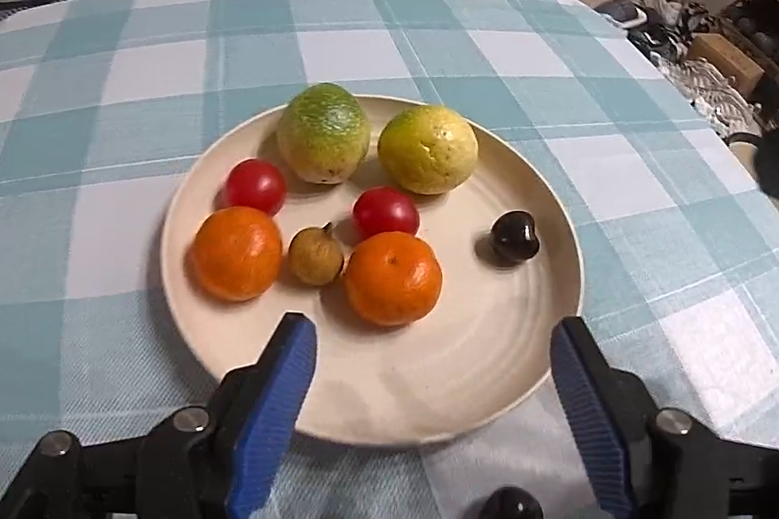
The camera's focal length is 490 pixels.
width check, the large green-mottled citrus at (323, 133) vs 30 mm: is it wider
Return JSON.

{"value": true}

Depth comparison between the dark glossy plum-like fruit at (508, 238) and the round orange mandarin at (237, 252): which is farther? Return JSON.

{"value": "dark glossy plum-like fruit"}

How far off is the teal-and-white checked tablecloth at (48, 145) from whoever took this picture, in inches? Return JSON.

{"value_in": 9.6}

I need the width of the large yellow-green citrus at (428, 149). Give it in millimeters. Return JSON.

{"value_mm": 49}

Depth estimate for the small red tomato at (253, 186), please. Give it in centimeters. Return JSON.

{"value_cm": 22.0}

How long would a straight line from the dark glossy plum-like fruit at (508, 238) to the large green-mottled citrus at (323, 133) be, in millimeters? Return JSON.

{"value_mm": 104}

